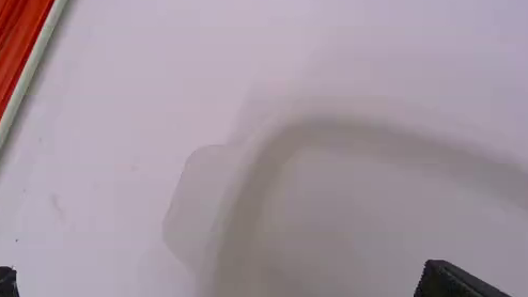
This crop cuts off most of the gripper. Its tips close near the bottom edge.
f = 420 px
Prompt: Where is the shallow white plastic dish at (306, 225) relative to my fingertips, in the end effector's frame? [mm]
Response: 47 to the right; 74 down; 117 forward

